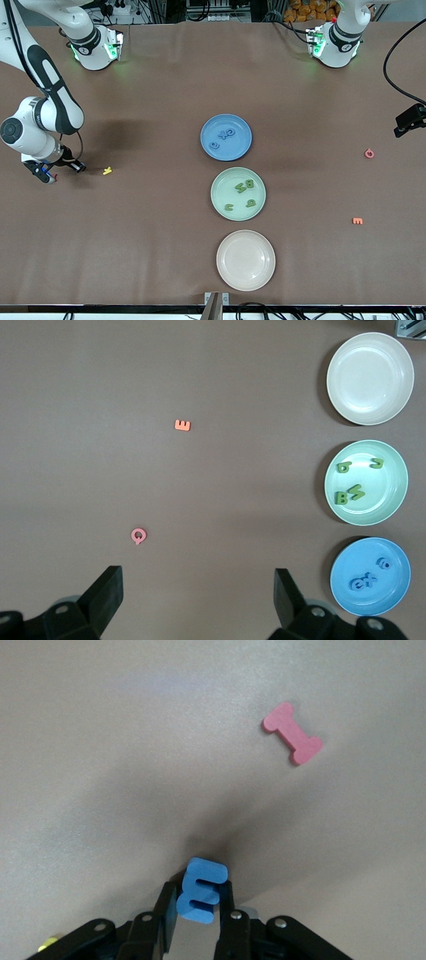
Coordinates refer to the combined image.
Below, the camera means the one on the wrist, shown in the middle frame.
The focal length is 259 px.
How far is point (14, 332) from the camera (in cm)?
53.9
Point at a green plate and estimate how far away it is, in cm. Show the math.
Position in the image: (379, 503)
Edge pixels: (335, 513), (397, 452)
Apparent span = sqrt((397 - 335)^2 + (513 - 452)^2) = 87 px
Actual span ≈ 19.8 cm
Distance = focal length * actual span / apparent span = 259 * 19.8 / 87 = 58.9 cm
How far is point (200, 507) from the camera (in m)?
0.598
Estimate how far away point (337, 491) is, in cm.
60.4
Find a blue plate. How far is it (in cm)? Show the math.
Position in the image: (352, 560)
Edge pixels: (330, 576), (411, 576)
Apparent span = 411 - 330 = 81 px
Actual span ≈ 19.9 cm
Distance = focal length * actual span / apparent span = 259 * 19.9 / 81 = 63.6 cm
